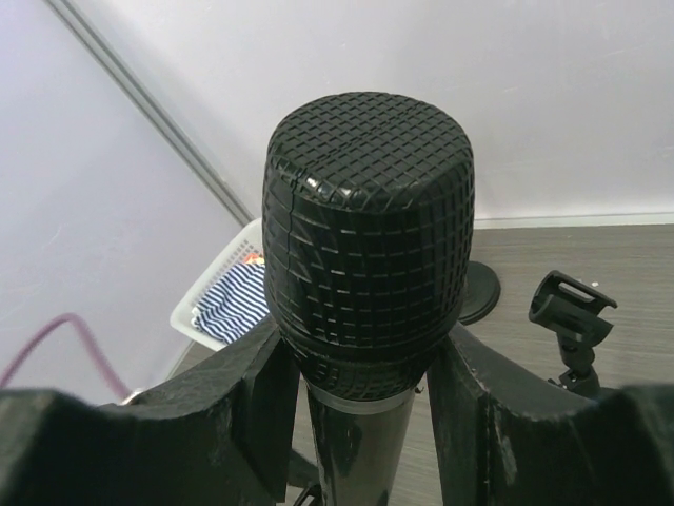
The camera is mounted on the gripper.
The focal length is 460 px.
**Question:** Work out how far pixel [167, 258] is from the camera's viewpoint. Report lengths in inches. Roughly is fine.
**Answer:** 39 inches, roughly.

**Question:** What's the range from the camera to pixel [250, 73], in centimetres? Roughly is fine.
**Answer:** 76 centimetres or so.

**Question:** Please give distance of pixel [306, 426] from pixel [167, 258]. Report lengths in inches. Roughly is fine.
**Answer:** Approximately 20 inches.

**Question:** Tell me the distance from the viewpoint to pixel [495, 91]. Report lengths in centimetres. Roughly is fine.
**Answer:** That's 59 centimetres.

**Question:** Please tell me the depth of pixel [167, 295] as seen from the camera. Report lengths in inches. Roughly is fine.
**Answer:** Somewhere near 39 inches.

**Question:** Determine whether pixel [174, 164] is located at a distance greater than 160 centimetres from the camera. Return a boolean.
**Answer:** false

